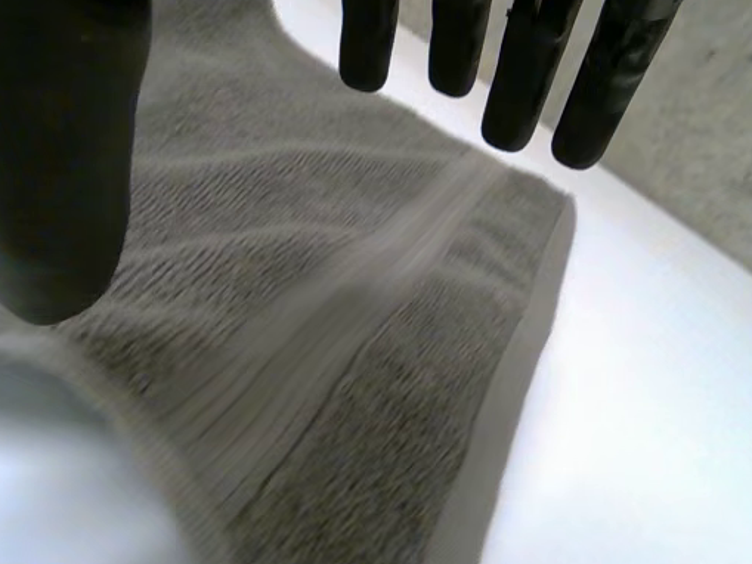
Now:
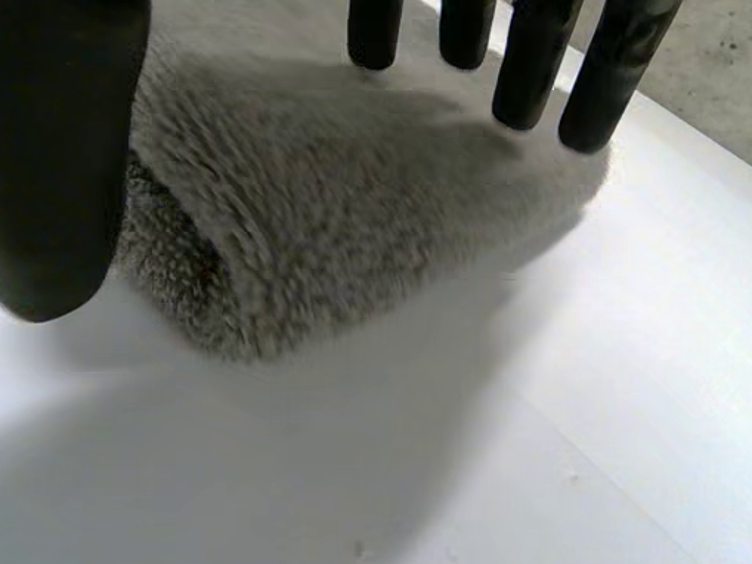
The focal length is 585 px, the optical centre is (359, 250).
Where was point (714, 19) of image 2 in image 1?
[739, 153]
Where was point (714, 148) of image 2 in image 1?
[740, 275]
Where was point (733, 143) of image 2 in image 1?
out of view
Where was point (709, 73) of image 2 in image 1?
[735, 201]
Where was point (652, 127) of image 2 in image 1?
[677, 256]
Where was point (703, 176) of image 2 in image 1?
[727, 310]
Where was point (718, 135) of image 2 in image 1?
[745, 260]
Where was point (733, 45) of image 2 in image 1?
out of view
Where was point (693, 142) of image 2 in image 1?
[719, 270]
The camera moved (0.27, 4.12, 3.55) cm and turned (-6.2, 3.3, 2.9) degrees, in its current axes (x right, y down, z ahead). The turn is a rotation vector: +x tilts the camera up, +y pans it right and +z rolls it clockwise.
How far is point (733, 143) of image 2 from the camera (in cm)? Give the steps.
In image 1: out of view, so can't triangulate
Depth: about 56.7 cm
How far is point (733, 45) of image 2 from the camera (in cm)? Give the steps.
In image 1: out of view, so can't triangulate
Depth: about 54.6 cm
